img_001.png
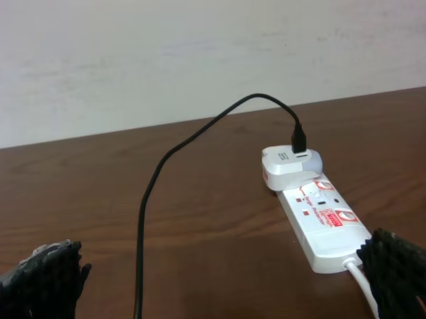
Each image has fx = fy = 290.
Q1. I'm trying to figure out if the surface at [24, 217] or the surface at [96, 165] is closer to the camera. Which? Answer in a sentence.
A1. In the depth comparison of the surface at [24, 217] and the surface at [96, 165], the closer one is the surface at [24, 217].

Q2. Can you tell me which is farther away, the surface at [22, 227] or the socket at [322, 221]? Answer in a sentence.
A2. Between the surface at [22, 227] and the socket at [322, 221], the object deeper in the scene is the surface at [22, 227].

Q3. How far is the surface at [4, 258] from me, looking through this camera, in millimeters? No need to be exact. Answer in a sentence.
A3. The camera sees the surface at [4, 258] at a depth of 341 mm.

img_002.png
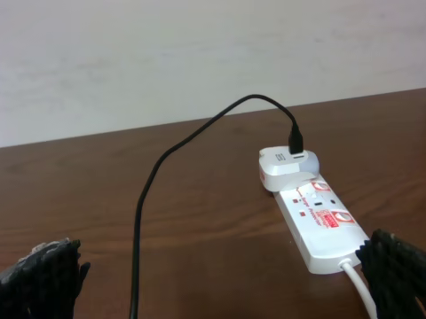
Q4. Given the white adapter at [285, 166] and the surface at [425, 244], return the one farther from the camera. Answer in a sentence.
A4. Of the white adapter at [285, 166] and the surface at [425, 244], the one farther from the camera is the white adapter at [285, 166].

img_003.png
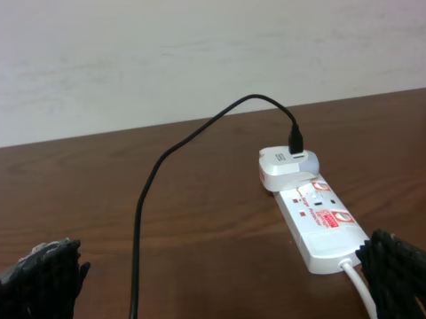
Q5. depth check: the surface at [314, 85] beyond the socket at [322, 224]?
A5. Yes

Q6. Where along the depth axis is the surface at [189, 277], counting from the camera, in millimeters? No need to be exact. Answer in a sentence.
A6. From the lens, the surface at [189, 277] is about 286 mm away.

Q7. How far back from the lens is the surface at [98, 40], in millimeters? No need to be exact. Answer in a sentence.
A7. The distance between the camera and the surface at [98, 40] comes out to 530 mm.

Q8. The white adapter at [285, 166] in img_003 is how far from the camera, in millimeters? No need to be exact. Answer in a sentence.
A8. Looking through the camera, the white adapter at [285, 166] in img_003 is about 359 mm away.

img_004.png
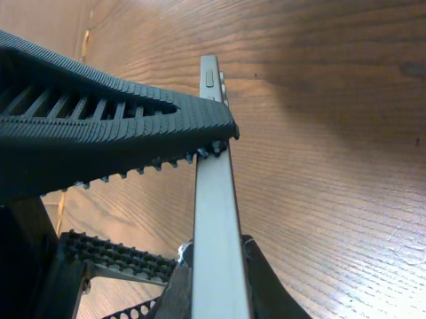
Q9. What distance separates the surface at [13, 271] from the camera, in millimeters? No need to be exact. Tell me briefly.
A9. The scene depth at the surface at [13, 271] is 108 mm.

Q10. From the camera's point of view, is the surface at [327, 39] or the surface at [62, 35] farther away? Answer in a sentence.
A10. From the camera's viewpoint, the farther of the surface at [62, 35] and the surface at [327, 39] is the surface at [62, 35].

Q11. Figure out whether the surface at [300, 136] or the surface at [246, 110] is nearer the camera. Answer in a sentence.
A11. Looking at the surface at [246, 110] and the surface at [300, 136], what sits nearer the lens is the surface at [300, 136].

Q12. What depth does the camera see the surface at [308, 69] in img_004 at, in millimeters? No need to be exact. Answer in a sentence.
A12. The depth of the surface at [308, 69] in img_004 is 225 mm.

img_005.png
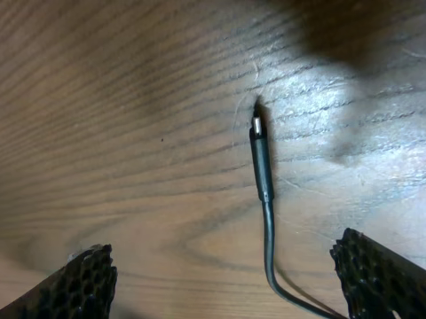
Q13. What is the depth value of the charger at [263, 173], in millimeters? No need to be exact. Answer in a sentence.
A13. Measured from the camera, the charger at [263, 173] is 116 mm away.

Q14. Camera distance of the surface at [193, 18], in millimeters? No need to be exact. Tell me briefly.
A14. The surface at [193, 18] sits 90 mm from the camera.

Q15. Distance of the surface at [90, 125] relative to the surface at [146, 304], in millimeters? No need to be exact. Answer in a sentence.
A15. Going straight from the surface at [146, 304] to the surface at [90, 125] covers 198 mm.

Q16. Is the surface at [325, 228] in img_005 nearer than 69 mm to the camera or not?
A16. No

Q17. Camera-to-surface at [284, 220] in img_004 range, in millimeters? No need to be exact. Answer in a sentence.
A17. The image puts the surface at [284, 220] in img_004 at a depth of 228 mm.

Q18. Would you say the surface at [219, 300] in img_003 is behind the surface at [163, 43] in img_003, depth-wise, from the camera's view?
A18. No

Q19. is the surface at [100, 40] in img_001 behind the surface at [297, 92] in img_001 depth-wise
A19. No

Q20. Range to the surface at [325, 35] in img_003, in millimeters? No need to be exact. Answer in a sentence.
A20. The estimated depth of the surface at [325, 35] in img_003 from the camera is 562 mm.

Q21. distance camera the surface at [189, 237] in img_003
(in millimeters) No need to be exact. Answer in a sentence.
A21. The surface at [189, 237] in img_003 has a depth from the camera of 331 mm.

